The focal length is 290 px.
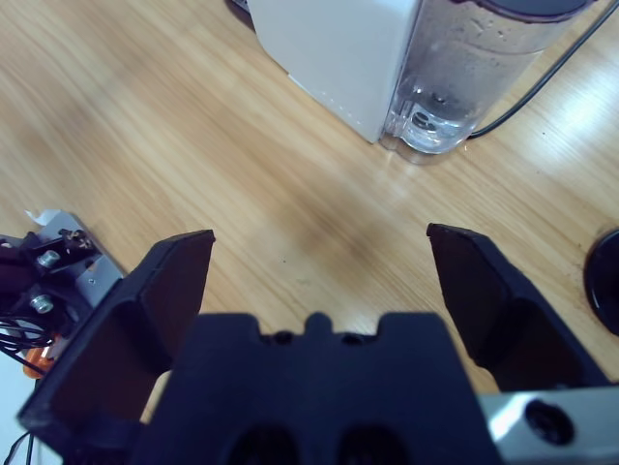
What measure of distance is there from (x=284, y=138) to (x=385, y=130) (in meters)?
0.107

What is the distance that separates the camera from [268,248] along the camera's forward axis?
292mm

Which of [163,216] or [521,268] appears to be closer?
[521,268]

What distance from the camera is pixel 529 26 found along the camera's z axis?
13.5 centimetres

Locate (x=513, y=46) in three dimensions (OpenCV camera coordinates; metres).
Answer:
(0.103, -0.105, 0.149)

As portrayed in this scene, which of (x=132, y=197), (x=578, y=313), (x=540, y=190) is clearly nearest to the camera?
(x=578, y=313)

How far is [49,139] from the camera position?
0.328m

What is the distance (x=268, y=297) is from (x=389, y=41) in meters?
0.229

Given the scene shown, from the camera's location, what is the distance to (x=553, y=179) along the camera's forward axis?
289 mm

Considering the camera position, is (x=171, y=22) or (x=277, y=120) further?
(x=171, y=22)

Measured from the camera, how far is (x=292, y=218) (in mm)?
297

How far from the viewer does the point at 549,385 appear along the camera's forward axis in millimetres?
65

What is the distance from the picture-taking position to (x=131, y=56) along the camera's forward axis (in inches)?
13.44

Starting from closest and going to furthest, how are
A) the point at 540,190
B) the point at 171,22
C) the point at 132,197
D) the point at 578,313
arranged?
the point at 578,313
the point at 540,190
the point at 132,197
the point at 171,22

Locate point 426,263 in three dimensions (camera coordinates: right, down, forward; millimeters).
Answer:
(106, 18, 282)

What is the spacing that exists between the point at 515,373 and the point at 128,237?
341 mm

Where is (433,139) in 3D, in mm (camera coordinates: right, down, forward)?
(103, -94, 255)

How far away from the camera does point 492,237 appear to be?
28.3 centimetres

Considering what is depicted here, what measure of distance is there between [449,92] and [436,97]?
10 millimetres

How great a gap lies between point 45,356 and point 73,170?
0.198 m

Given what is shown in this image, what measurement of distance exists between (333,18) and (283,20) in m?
0.074

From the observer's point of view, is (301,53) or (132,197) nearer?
(301,53)

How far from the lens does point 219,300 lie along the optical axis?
286 millimetres
